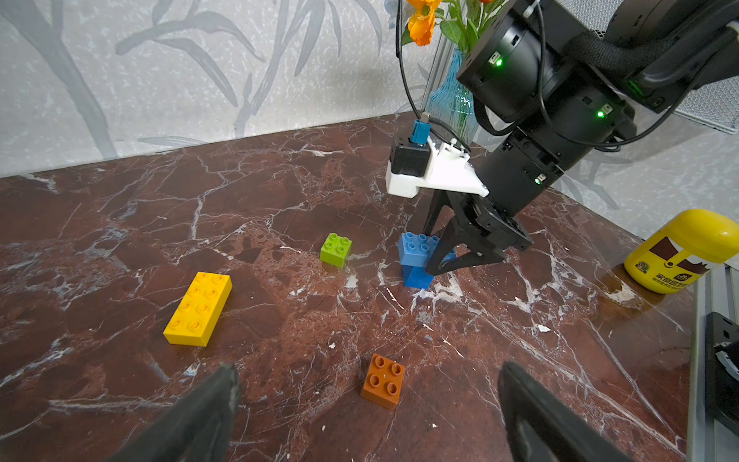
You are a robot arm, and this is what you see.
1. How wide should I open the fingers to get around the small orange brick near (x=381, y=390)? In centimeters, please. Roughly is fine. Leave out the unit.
3
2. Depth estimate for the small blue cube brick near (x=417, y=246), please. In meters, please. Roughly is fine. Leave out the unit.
0.31
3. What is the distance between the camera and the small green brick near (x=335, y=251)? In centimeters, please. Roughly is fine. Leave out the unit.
33
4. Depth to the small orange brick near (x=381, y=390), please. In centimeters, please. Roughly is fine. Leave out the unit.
23
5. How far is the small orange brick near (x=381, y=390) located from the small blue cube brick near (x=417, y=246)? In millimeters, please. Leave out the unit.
145
